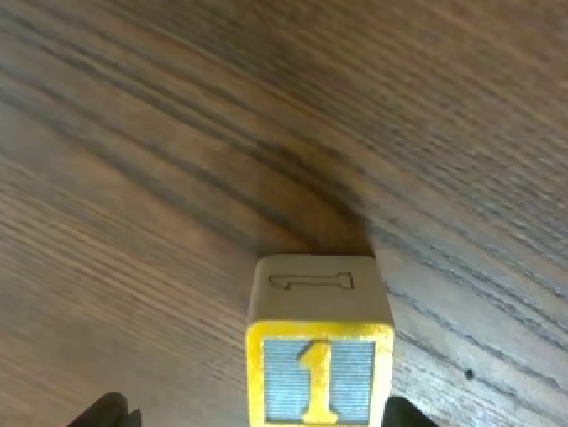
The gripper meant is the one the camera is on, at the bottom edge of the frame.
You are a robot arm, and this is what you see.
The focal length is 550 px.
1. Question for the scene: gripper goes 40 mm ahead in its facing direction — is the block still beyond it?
No.
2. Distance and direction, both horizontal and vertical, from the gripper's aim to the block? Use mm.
right by 14 / up by 3
